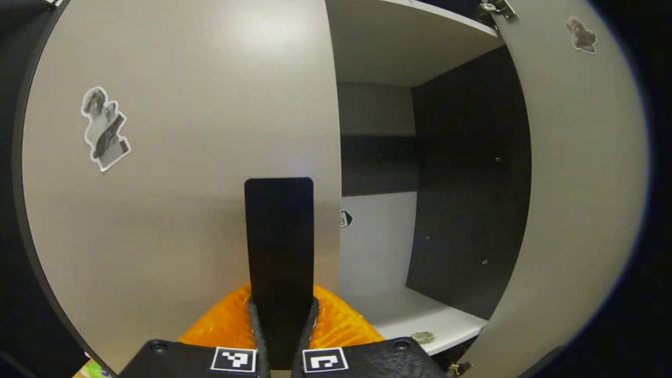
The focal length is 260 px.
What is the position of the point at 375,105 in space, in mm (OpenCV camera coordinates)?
(79, -173, 444)

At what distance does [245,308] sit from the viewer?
0.110m

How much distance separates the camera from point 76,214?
0.339 feet

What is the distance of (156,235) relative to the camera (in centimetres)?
12.6

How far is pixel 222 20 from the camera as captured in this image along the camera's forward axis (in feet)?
0.399

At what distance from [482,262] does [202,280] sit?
0.337 meters

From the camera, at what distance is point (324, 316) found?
4.26 inches

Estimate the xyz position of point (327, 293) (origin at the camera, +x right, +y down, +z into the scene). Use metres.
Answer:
(-0.002, 0.069, 0.136)

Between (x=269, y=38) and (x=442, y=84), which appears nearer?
(x=269, y=38)

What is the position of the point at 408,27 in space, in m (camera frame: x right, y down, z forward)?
(0.094, -0.201, 0.222)

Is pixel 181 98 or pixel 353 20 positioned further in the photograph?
pixel 353 20

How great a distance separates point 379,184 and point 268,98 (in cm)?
35.0

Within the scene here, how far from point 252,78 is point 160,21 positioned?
0.094m

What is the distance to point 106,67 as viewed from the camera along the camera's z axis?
3.87 inches

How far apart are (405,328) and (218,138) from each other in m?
0.357

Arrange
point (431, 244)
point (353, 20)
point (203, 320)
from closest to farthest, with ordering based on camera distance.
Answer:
point (203, 320) < point (353, 20) < point (431, 244)

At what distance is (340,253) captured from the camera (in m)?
0.457

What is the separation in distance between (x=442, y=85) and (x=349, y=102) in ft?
0.566

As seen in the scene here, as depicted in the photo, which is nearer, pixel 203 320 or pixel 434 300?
pixel 203 320

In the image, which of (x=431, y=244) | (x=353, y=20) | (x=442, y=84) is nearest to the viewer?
(x=353, y=20)

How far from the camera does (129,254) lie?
12.0cm

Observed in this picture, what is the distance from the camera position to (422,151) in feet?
1.501

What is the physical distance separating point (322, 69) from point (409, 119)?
0.362 m
